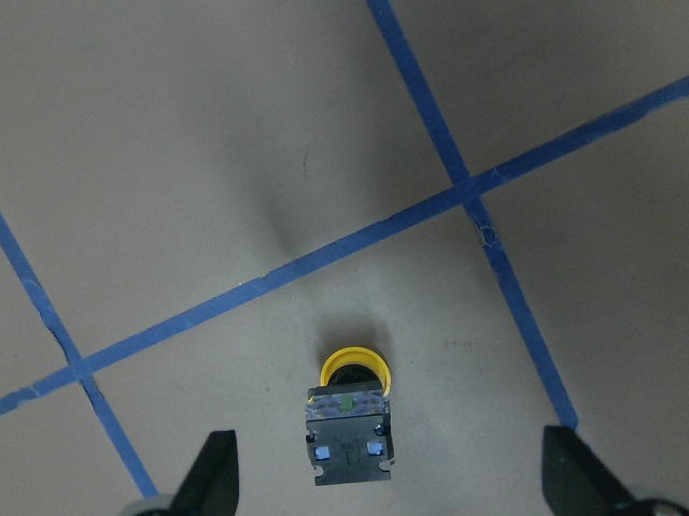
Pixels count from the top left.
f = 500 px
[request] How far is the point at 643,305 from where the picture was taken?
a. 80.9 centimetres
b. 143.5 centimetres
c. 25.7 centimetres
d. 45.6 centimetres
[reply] c
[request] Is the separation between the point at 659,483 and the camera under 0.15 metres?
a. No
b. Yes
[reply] a
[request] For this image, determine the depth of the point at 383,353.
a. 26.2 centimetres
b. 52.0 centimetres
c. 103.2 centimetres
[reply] a
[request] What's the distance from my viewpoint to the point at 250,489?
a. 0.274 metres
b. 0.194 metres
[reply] a
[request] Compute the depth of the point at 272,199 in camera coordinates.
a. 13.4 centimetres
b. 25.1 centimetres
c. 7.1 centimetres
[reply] b
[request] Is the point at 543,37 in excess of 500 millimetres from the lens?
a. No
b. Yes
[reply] a
